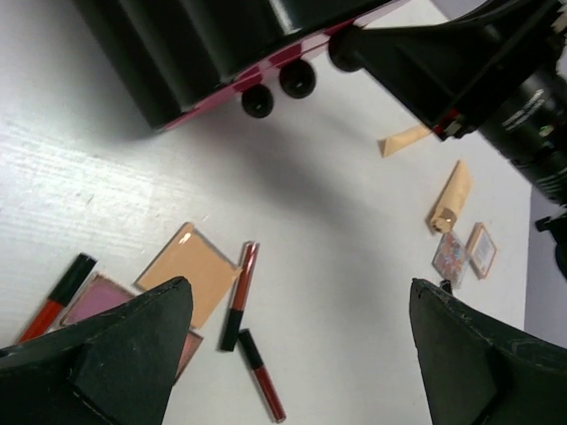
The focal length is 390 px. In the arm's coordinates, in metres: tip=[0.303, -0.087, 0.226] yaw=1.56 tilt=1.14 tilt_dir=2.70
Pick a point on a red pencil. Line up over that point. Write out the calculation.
Red pencil: at (63, 293)
Going straight down, the gripper lands at: (126, 281)
Error right in the image ≈ -0.044 m
Error up in the image ≈ -0.007 m
Image right, in the arm's axes = (cos(yaw), sin(yaw)) = (cos(1.56), sin(1.56)) = (0.011, 1.000)
Image up, in the arm's axes = (-sin(yaw), cos(yaw)) = (-1.000, 0.011)
Move = error right × image right + error up × image up = -0.044 × (0.011, 1.000) + (-0.007) × (-1.000, 0.011) = (0.007, -0.044) m
Target = tip + move = (0.303, -0.087) + (0.007, -0.044) = (0.310, -0.131) m
Distance to move = √(0.007² + (-0.044)²) = 0.045 m
Lined up already (within 0.02 m)? 0.045 ≥ 0.02, so no
